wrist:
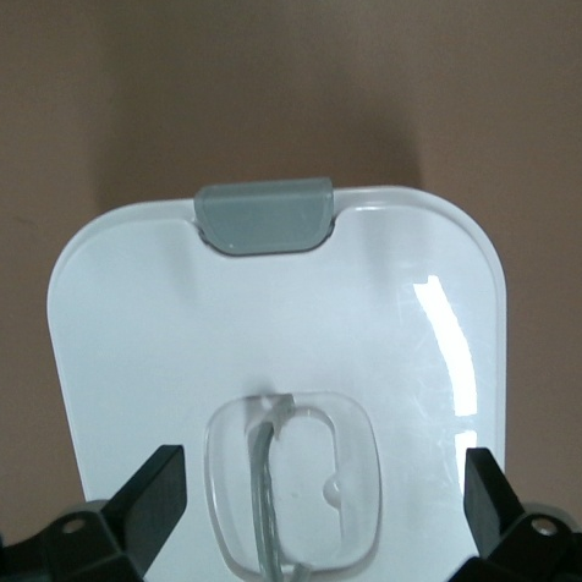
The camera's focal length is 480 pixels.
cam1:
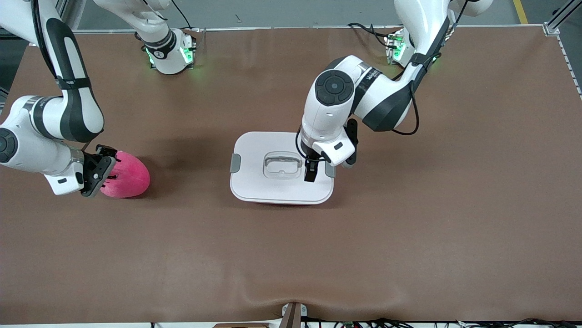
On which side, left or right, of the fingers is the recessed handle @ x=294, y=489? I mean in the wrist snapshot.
Left.
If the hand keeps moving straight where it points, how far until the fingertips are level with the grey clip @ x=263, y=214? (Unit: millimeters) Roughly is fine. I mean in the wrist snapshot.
Around 62 millimetres.
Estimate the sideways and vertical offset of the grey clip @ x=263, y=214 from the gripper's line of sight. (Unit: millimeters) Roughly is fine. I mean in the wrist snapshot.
32 millimetres left, then 94 millimetres up.
